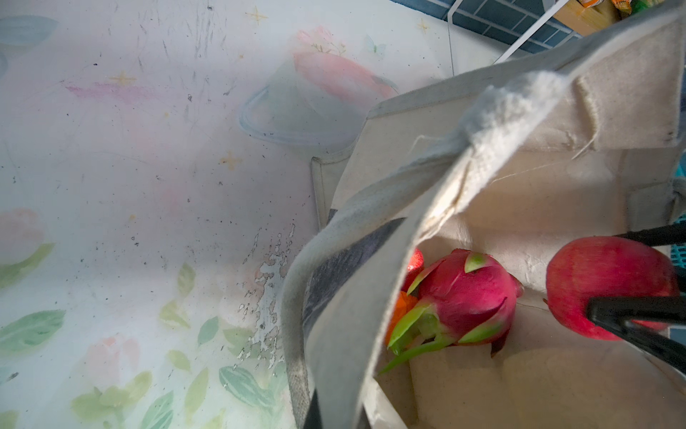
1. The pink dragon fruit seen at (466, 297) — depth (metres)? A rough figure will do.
The range from the camera to the pink dragon fruit seen at (466, 297) is 0.21 m.
